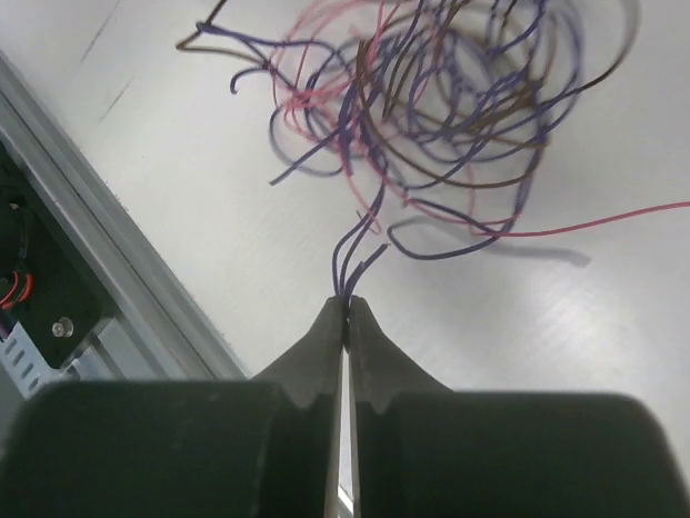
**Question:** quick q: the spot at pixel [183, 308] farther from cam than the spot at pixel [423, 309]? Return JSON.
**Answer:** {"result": true}

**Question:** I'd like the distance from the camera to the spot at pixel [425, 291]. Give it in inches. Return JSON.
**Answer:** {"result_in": 8.9}

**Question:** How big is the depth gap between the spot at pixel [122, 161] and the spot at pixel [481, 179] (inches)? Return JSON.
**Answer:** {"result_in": 2.9}

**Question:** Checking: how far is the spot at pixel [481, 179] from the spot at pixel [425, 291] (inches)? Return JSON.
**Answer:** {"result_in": 2.5}

